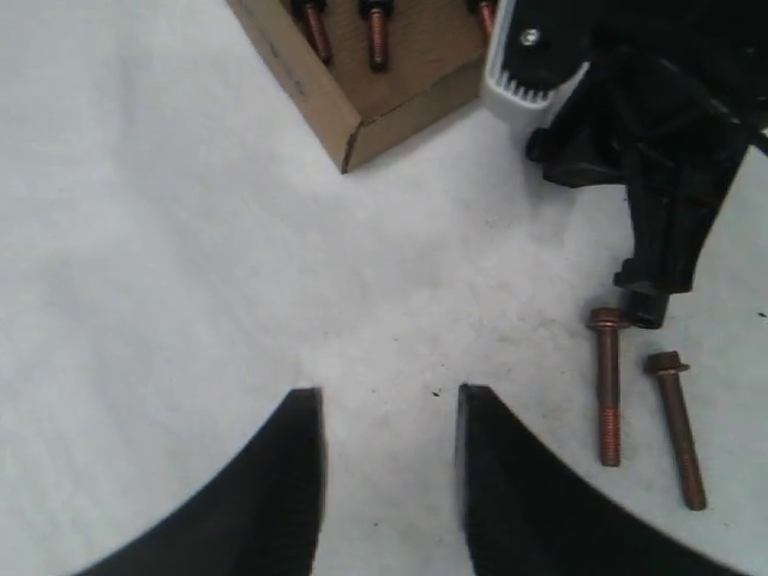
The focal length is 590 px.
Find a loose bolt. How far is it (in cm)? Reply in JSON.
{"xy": [606, 384], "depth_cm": 28.7}
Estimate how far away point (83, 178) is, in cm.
27.8
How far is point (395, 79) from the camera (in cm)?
31.6
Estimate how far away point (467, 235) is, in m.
0.30
